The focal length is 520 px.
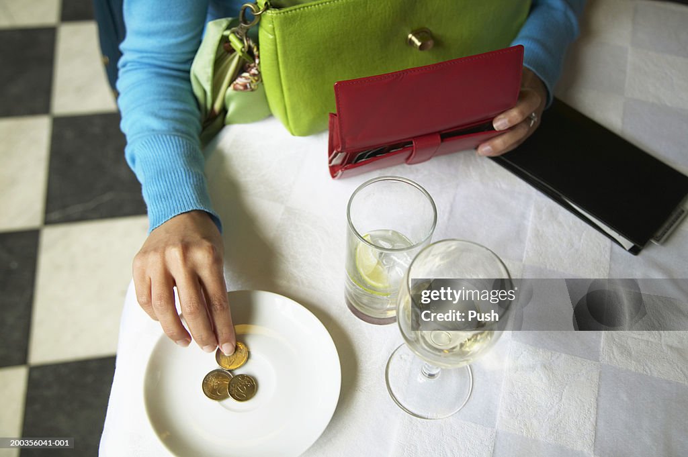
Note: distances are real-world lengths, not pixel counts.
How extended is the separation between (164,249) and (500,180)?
1.38 ft

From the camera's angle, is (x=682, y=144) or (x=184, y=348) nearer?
(x=184, y=348)

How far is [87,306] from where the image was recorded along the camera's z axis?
49.9 inches

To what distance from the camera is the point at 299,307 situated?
552mm

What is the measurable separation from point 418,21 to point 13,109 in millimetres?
1379

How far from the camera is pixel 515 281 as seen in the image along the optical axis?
0.60m

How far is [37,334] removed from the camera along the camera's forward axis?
48.3 inches

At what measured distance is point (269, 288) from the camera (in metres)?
0.58

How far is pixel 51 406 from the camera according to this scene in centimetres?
115

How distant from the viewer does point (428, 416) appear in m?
0.52

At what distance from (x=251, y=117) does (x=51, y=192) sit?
97cm

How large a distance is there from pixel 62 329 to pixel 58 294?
0.31 feet

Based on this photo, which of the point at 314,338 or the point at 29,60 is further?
the point at 29,60

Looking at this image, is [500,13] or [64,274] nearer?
[500,13]

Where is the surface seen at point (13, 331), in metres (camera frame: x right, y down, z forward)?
(-0.79, 0.24, 1.23)

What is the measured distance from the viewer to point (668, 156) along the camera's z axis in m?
0.69

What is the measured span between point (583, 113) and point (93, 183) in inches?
48.4

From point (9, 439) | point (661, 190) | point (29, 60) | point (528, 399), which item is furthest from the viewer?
point (29, 60)

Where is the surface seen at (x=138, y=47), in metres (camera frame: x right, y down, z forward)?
(-0.27, -0.24, 0.69)

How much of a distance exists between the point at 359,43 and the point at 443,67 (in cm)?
11

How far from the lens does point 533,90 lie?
2.24 feet

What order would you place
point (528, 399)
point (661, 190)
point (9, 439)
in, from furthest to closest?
point (9, 439) → point (661, 190) → point (528, 399)

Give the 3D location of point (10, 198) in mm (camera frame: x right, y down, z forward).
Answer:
(-892, -79, 1382)
